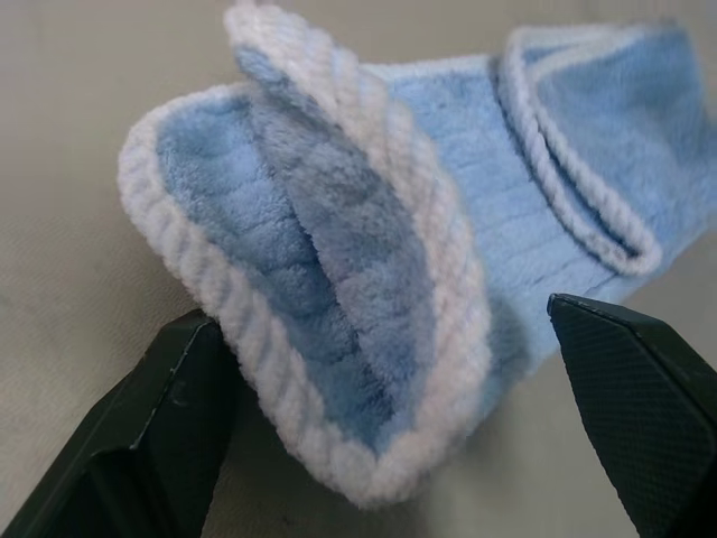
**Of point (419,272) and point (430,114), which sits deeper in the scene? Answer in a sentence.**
Depth comparison of point (419,272) and point (430,114): the farther is point (430,114).

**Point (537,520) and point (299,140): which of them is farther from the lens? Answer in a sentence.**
Out of point (537,520) and point (299,140), the one further from the camera is point (537,520).

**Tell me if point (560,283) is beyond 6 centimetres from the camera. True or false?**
true

